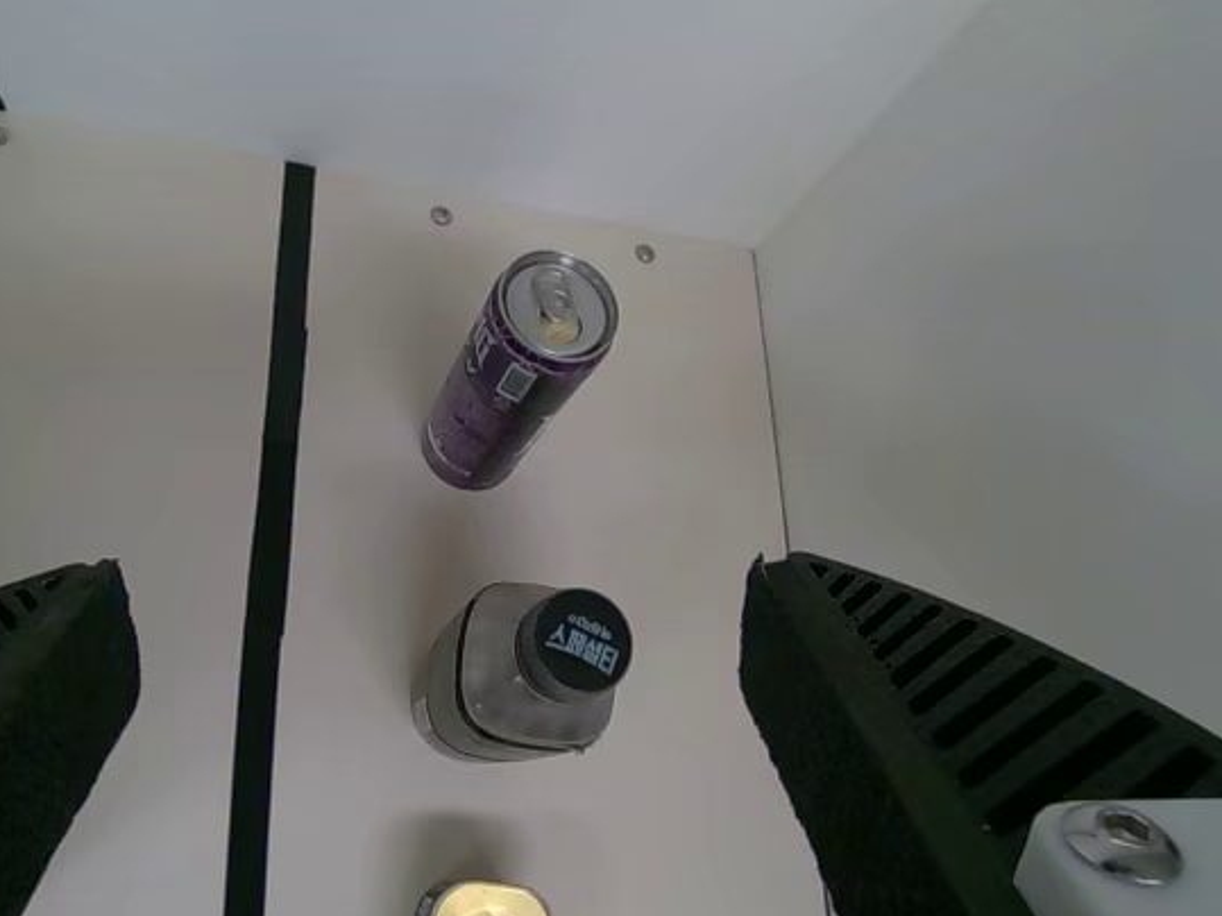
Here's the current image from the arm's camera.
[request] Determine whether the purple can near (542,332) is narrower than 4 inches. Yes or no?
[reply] Yes
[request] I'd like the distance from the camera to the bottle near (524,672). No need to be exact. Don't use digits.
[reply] Thirteen inches
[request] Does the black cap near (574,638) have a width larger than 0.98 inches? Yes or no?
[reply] Yes
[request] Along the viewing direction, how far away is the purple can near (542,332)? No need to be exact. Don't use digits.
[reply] Fifteen inches
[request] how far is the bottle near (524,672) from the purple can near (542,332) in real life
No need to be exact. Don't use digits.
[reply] Six inches
